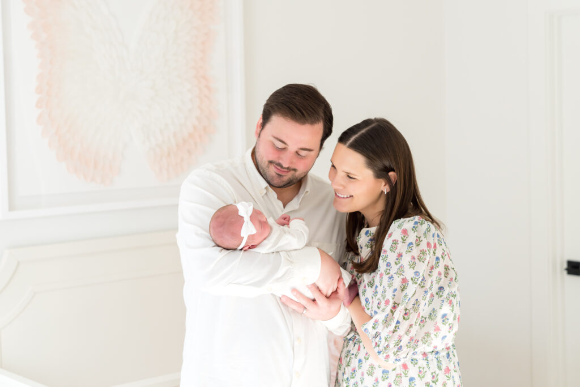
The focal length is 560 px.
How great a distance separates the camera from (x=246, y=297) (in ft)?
5.03

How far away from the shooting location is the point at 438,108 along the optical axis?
326 centimetres

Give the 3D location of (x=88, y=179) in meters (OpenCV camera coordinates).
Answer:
(-0.76, -0.05, 2.09)

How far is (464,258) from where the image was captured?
3199 millimetres

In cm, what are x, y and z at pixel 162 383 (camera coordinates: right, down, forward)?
(-52, 78, 226)

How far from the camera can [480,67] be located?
10.1 ft

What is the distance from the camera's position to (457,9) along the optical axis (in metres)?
3.17

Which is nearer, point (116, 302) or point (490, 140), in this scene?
point (116, 302)

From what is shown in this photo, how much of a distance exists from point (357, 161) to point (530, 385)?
1.98m

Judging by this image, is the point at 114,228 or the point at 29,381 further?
the point at 114,228

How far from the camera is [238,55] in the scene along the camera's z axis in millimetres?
2432

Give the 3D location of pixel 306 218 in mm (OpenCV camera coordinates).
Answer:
(51, 79, 1765)

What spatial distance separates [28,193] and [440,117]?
2285mm

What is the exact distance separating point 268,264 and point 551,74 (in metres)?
2.04

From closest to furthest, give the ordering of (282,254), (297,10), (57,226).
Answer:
(282,254)
(57,226)
(297,10)

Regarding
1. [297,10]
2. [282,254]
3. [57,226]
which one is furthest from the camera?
[297,10]

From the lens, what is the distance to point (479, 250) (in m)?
3.12

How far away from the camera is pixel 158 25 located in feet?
7.27

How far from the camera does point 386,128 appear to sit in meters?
1.67

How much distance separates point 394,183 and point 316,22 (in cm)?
136

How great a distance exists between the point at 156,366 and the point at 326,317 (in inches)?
40.4

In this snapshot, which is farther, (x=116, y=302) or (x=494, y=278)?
(x=494, y=278)

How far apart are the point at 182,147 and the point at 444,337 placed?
130cm
